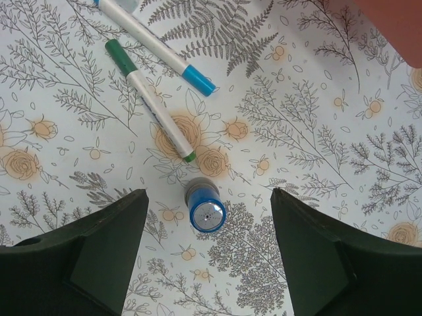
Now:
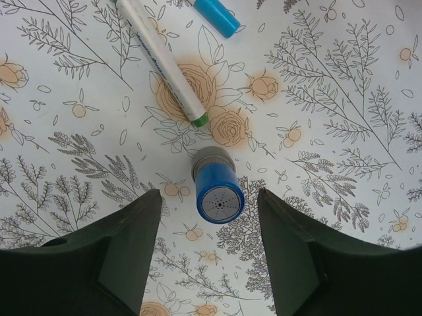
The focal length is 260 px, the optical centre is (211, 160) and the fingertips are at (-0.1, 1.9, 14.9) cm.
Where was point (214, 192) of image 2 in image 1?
[202, 207]
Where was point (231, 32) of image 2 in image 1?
[209, 92]
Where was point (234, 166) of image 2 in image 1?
[218, 192]
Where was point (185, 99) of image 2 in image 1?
[177, 141]
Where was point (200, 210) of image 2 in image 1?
[192, 222]
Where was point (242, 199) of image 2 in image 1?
[224, 211]
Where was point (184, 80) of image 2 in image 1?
[176, 127]
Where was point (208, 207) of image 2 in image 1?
[199, 219]
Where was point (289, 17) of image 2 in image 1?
[250, 80]
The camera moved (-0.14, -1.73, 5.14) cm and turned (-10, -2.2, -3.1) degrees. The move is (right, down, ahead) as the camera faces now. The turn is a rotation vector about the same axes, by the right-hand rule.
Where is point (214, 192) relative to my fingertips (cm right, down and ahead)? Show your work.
In image 1: (202, 207)
Lens distortion: small
Without the rotation = (202, 207) rotated by (10, 2.2, 3.1) degrees = (211, 161)
Disparity in y = 161 - 192 = -31 px
Pixels from centre = 161 - 160 = 1 px
Depth = (focal length * move down - pixels from centre * move ahead) / disparity = (260 * (-1.73) - 1 * 5.14) / (-31) = (-449.8 - 5.14) / (-31) = -454.94 / (-31) = 14.7 cm
Right of the camera = (x - centre x) * depth / focal length = (214 - 211) * 14.7 / 260 = 0.2 cm
Down from the camera = (y - centre y) * depth / focal length = (192 - 160) * 14.7 / 260 = 1.8 cm
From the fingertips = (right, down, depth) - fingertips = (0.2, 1.8, 14.7) - (-0.1, 1.9, 14.9) = (0.3, -0.1, -0.2) cm
Between the fingers? yes
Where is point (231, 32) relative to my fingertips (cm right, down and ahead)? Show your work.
In image 1: (209, 92)
Lens distortion: small
Without the rotation = (209, 92) rotated by (10, 2.2, 3.1) degrees = (224, 41)
Disparity in y = 41 - 32 = 9 px, too small to triangulate
Depth by eye ~ 16.6 cm
Right of the camera = (x - centre x) * depth / focal length = (231 - 211) * 16.6 / 260 = 1.3 cm
Down from the camera = (y - centre y) * depth / focal length = (32 - 160) * 16.6 / 260 = -8.2 cm
From the fingertips = (right, down, depth) - fingertips = (1.3, -8.2, 16.6) - (-0.1, 1.9, 14.9) = (1.4, -10.1, 1.7) cm
Between the fingers? no
